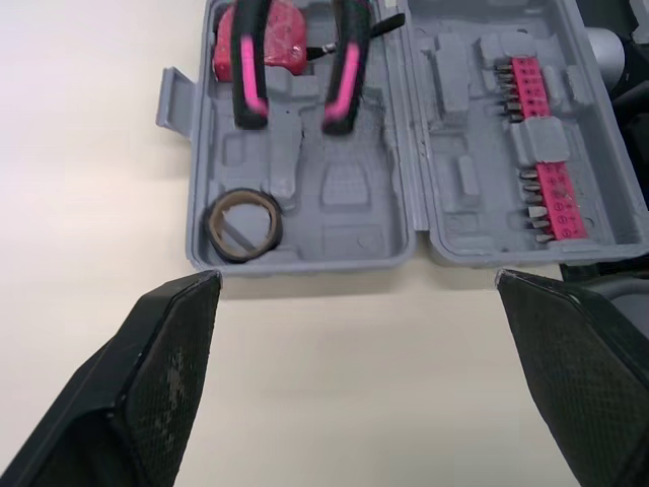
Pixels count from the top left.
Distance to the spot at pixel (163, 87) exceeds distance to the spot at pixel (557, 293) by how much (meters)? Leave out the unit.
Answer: 0.142
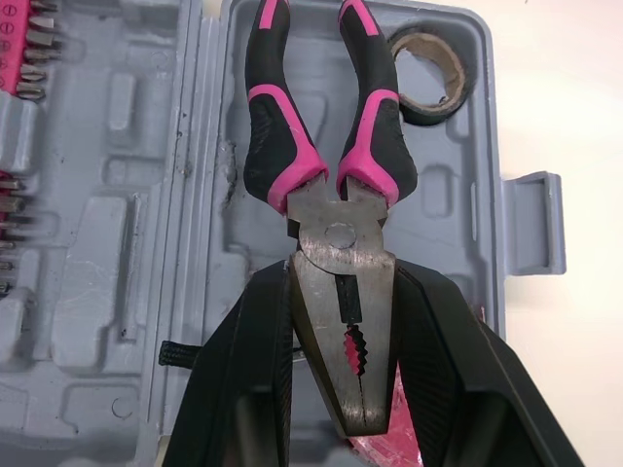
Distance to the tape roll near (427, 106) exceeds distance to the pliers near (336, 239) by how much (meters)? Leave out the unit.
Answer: 0.074
